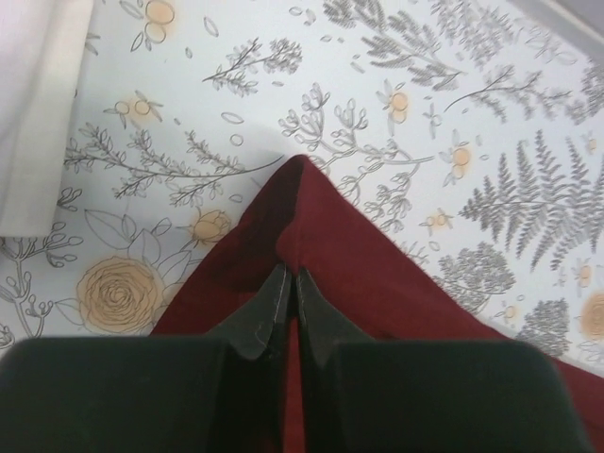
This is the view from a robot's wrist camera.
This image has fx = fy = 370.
Who's farther from the camera here, the spot at (24,33) or the spot at (577,205)?
Answer: spot at (577,205)
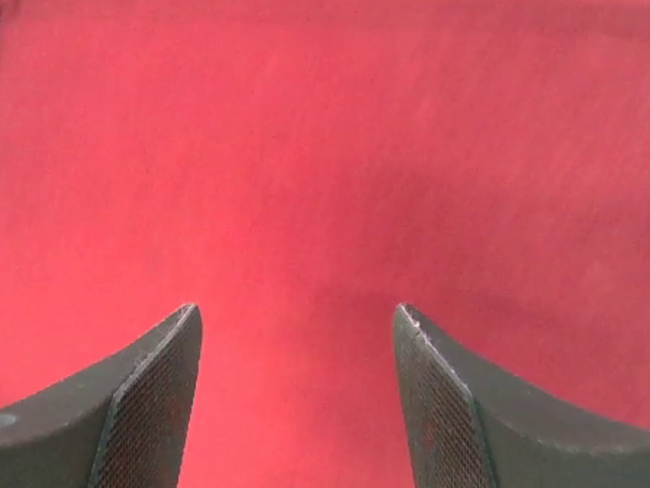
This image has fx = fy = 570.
Who's farther from the camera here, the spot at (350,429) or the spot at (456,389)?
Answer: spot at (350,429)
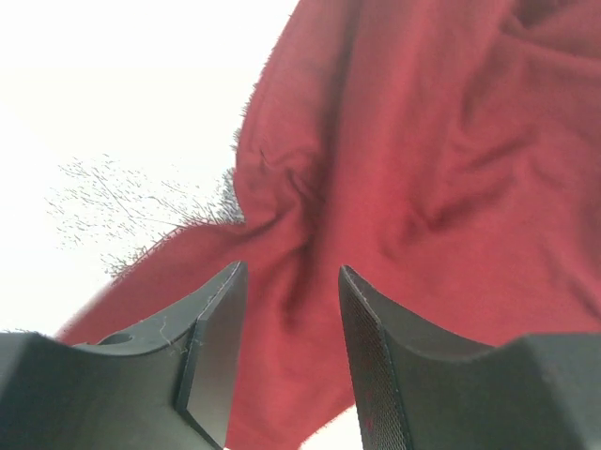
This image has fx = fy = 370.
Who's farther from the camera here, the spot at (259,301) or the spot at (152,418)?
Answer: spot at (259,301)
